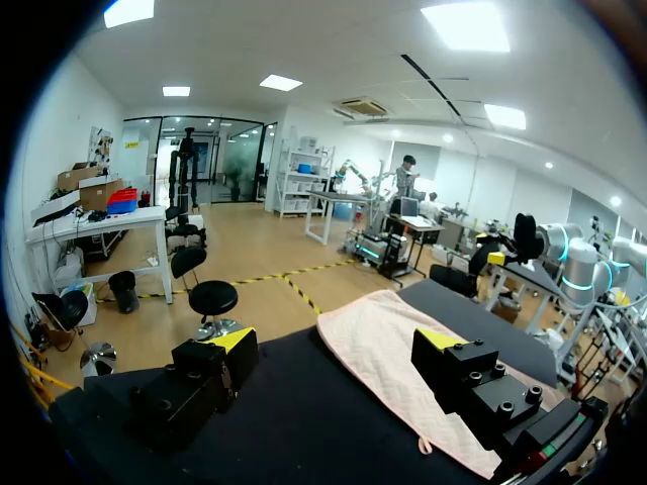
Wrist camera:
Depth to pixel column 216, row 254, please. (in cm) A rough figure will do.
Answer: 220 centimeters
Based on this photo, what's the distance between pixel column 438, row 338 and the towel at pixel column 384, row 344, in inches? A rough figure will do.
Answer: 16 inches
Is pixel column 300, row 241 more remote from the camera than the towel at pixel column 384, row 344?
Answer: yes
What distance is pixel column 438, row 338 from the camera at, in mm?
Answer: 85 millimeters
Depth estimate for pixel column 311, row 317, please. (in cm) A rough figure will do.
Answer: 161 centimeters
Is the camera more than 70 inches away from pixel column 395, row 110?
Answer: yes
